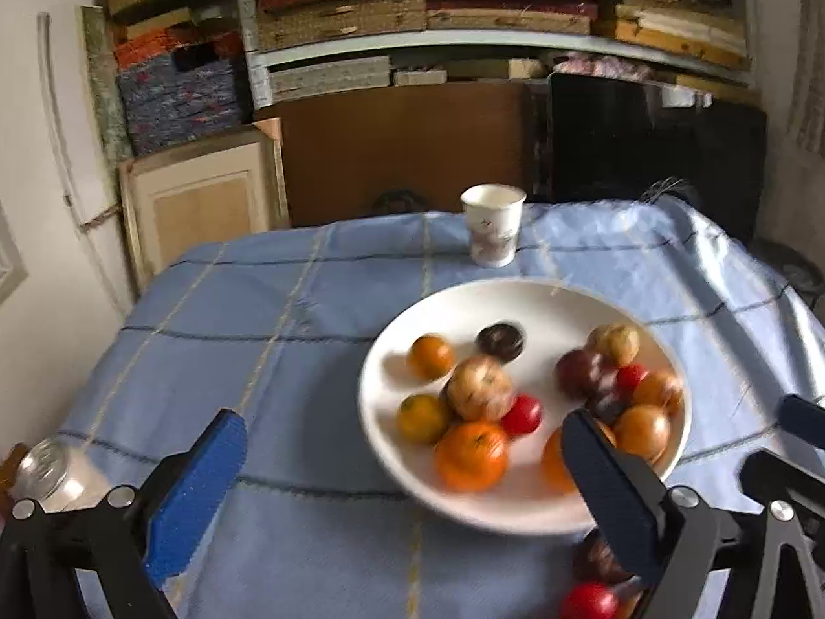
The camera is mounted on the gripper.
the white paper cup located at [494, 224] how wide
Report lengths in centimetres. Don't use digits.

Six centimetres.

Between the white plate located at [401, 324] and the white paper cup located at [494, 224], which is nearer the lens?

The white plate.

